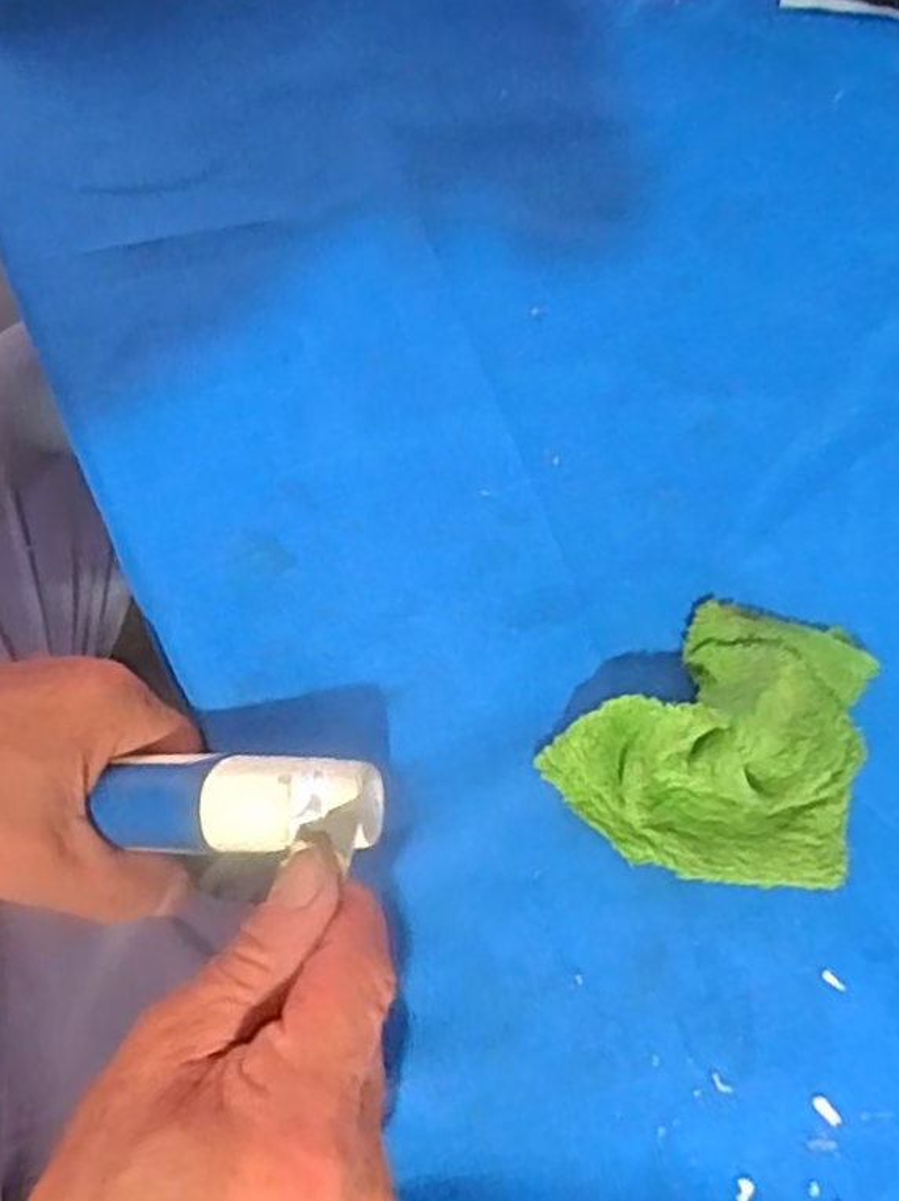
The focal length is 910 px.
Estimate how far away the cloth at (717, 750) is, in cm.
29.6
